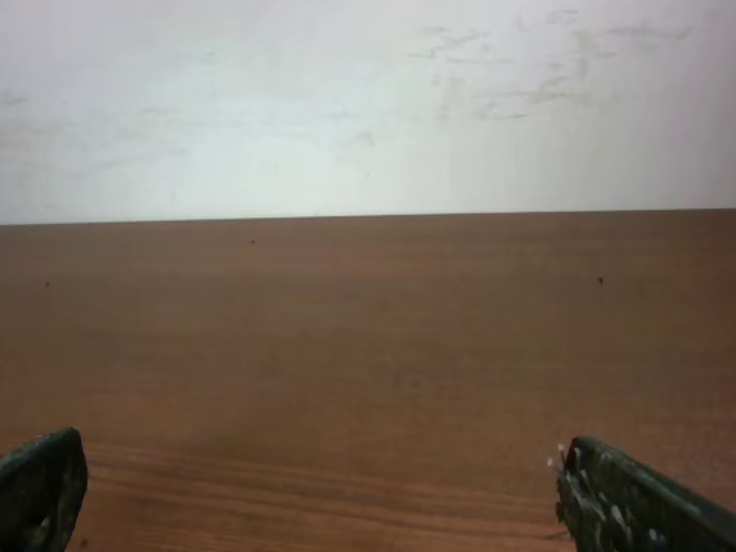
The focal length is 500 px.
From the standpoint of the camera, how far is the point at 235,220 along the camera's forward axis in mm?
655

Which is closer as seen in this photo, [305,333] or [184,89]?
[305,333]

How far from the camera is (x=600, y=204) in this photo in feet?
1.986

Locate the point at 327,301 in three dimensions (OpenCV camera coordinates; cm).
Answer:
(-3.9, 2.4, 46.7)

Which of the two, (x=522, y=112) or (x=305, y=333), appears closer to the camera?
(x=305, y=333)

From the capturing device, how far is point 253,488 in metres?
0.290

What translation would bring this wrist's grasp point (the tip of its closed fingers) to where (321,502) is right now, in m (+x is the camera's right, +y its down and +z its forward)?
(-0.019, 0.094, 0.186)

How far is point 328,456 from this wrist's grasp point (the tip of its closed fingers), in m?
0.228

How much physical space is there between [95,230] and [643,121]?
2.245 feet

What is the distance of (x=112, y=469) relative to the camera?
304 millimetres

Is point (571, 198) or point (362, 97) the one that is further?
point (571, 198)

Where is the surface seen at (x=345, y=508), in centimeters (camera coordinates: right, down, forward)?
(-1.3, 13.0, 27.7)

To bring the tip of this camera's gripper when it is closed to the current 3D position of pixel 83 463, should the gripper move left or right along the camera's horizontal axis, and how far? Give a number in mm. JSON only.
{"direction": "left", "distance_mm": 47}

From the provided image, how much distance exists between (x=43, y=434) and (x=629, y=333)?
441 millimetres

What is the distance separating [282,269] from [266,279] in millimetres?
26

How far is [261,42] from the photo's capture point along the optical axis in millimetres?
546

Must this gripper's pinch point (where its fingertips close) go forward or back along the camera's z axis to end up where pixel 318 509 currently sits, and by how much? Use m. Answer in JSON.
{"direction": "forward", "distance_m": 0.182}

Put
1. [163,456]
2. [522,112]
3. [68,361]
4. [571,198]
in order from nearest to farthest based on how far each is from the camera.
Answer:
1. [163,456]
2. [68,361]
3. [522,112]
4. [571,198]

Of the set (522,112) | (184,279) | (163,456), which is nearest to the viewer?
(163,456)

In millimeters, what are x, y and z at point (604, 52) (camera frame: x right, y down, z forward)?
(241, -229, 526)

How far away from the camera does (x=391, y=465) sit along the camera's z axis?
11.85 inches

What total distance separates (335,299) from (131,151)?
0.369 meters

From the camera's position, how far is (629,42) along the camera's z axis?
520 mm

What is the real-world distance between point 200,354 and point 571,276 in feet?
1.124

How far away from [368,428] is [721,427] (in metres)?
0.214

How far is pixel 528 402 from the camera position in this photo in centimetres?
34.1

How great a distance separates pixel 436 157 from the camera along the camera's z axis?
1.951 ft
